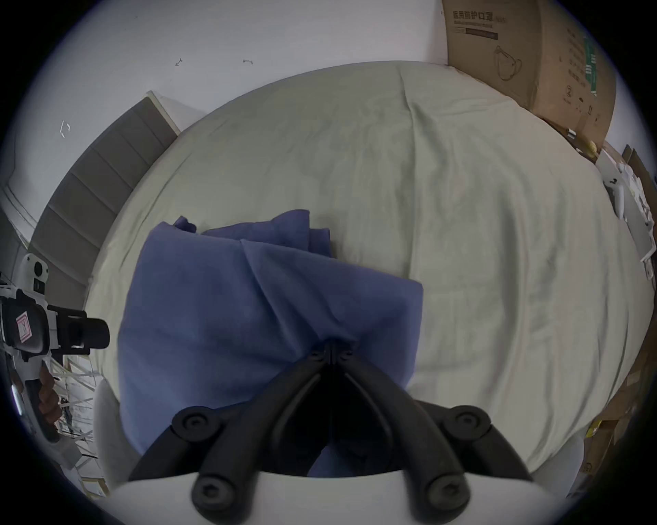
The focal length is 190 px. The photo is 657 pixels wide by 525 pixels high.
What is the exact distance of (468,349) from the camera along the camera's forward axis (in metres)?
0.086

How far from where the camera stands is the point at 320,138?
213mm

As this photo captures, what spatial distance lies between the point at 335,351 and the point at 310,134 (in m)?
0.256

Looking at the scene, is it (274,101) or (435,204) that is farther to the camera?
(274,101)

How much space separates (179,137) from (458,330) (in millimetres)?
1207

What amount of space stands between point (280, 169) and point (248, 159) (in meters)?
0.079

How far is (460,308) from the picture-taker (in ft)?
0.321

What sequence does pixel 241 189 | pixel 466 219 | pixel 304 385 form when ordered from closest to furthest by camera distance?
pixel 304 385 → pixel 466 219 → pixel 241 189

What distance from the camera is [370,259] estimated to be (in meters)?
0.127

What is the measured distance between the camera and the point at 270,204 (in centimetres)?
17.5

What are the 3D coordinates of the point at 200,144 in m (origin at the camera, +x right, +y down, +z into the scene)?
(-0.336, -0.311, 0.375)

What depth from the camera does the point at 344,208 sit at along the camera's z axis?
5.95 inches

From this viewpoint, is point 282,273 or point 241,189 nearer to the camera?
point 282,273

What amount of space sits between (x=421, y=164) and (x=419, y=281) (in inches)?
4.58

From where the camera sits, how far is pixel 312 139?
0.216m

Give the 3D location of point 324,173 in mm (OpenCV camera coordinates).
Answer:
(-3, -87, 177)

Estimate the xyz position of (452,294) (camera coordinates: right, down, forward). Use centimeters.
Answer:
(7.6, 1.9, 10.3)

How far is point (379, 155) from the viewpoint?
0.567 feet

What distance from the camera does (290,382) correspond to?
6.6cm

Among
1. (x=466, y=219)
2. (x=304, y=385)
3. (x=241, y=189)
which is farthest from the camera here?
(x=241, y=189)

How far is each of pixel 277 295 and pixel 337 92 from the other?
0.423 m

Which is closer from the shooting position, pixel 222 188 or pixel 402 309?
pixel 402 309

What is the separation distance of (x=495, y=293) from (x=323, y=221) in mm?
135
